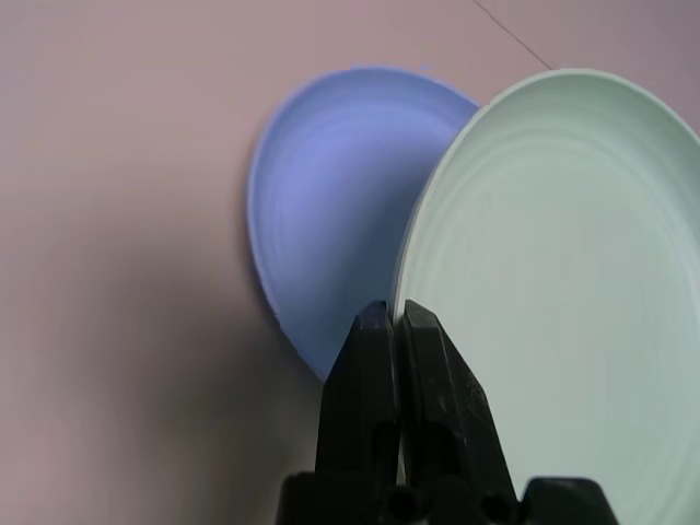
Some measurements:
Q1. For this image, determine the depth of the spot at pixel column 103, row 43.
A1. Its depth is about 19.9 cm.

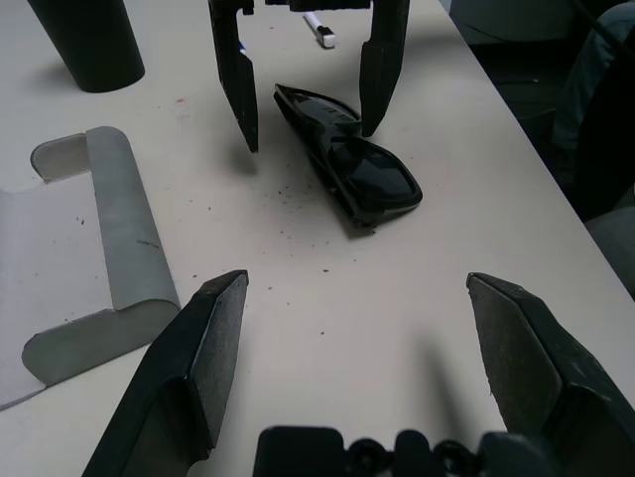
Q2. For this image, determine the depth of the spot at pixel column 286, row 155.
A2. Its depth is about 24.6 cm.

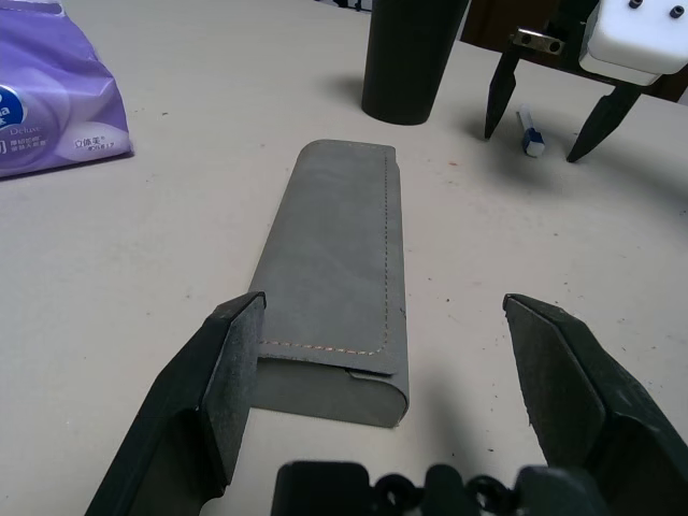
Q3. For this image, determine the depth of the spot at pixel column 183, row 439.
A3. Its depth is about 7.3 cm.

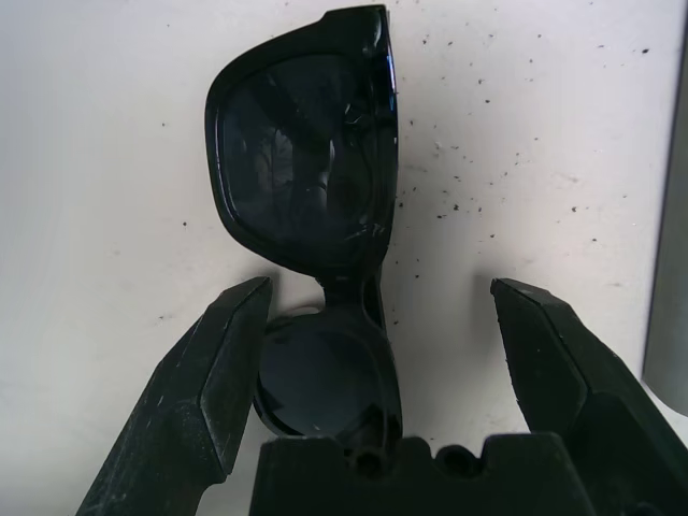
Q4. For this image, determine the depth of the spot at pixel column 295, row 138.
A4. Its depth is about 10.5 cm.

